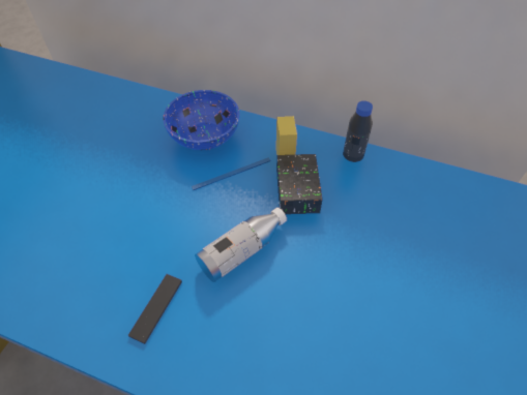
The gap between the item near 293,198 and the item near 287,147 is 7 mm.
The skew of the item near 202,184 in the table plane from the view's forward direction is 64°.
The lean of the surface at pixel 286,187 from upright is 90°.
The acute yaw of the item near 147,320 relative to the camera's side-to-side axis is 67°.
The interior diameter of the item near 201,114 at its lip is 152 mm.
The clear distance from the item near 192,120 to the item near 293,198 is 107 mm.
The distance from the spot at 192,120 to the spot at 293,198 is 329 mm.
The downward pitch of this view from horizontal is 53°.
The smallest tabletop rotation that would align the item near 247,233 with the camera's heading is 51°.
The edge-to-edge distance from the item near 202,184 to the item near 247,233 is 135 mm.
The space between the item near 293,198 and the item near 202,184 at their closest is 27 mm.
